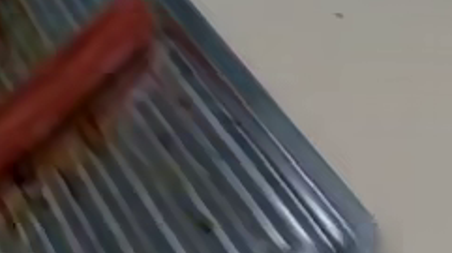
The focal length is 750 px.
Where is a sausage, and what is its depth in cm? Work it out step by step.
Position in the image: (104, 49)
Endpoints: (26, 83), (63, 126)
Size in the image = sqrt((63 - 26)^2 + (126 - 83)^2) = 57 px
Physical size: about 1.7 cm
Depth = focal length * physical size / size in the image = 750 * 1.7 / 57 = 22.4 cm
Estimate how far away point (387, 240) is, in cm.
21.8
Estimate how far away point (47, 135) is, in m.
0.23
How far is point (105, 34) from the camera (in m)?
0.24
